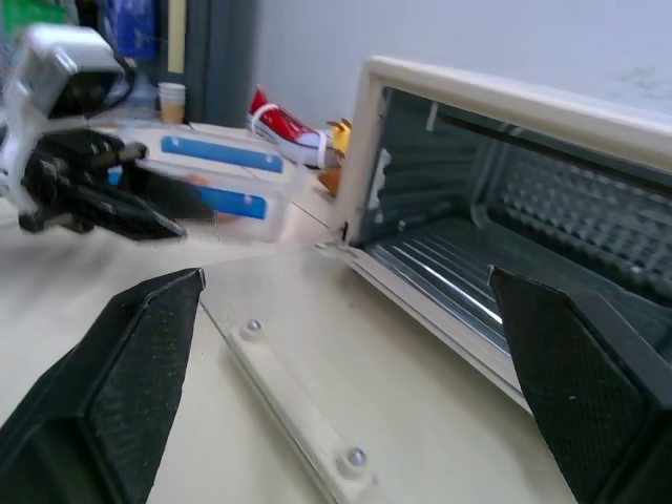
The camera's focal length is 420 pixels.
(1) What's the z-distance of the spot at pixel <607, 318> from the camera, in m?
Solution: It's 0.068 meters away.
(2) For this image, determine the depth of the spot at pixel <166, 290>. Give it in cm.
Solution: Approximately 8.0 centimeters.
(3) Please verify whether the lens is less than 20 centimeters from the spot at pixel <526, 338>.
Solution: yes
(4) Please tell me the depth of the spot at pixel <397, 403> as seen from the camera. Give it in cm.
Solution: Roughly 26.2 centimeters.
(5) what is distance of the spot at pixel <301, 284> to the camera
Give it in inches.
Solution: 14.3 inches or so.
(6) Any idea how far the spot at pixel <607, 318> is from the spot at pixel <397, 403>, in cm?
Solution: It's about 21.3 centimeters.
